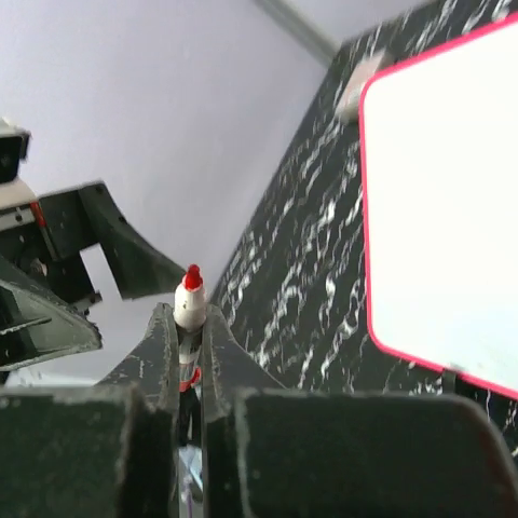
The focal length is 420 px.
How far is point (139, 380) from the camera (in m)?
0.083
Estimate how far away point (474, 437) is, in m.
0.032
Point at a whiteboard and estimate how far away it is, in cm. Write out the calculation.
Location: (449, 118)
Endpoints: (450, 42), (450, 369)
Size in the image = 369 − 42 = 327 px
Real size ≈ 27.2 cm
Depth = focal length × real size ÷ size in the image = 420 × 27.2 ÷ 327 = 34.9 cm
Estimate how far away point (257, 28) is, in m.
0.871
